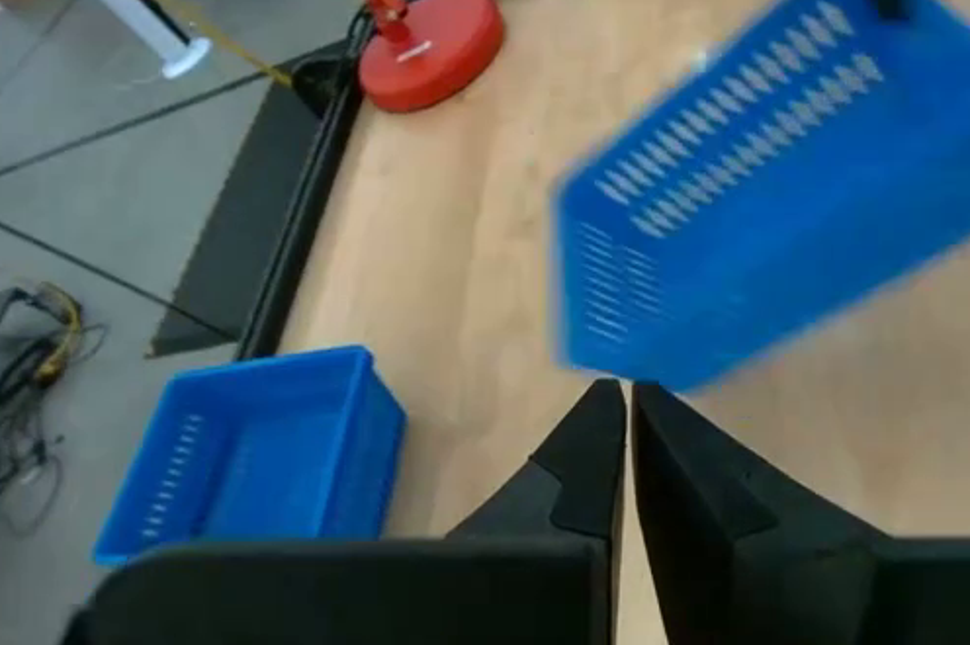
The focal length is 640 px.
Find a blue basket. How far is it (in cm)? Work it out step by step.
Pixel: (263, 466)
Edges: (132, 465), (399, 439)
Size in the image = √((399 − 132)² + (465 − 439)²) = 268 px
Real size ≈ 15.4 cm
Distance = focal length × real size / size in the image = 640 × 15.4 / 268 = 36.8 cm
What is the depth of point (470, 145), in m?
0.507
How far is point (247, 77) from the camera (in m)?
2.776
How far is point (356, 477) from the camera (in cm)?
32.3
